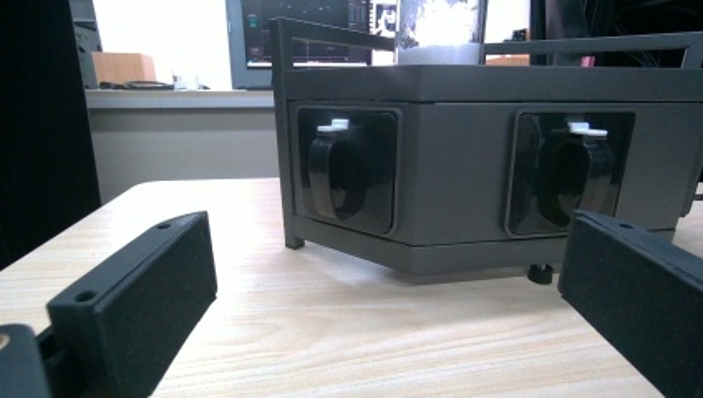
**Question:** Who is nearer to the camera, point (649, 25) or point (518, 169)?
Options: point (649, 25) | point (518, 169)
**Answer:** point (518, 169)

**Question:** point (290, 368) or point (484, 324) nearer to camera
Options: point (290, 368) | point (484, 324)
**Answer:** point (290, 368)

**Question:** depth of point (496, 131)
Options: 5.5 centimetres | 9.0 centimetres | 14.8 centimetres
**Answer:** 14.8 centimetres

